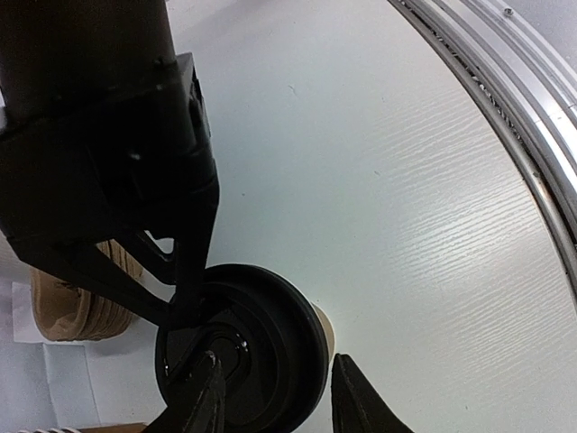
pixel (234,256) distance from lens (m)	0.252
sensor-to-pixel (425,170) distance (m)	0.218
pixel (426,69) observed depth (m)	0.243
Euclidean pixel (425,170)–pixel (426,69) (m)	0.106
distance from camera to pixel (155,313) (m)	0.114
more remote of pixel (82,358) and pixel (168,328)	pixel (82,358)
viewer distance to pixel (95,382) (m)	0.266
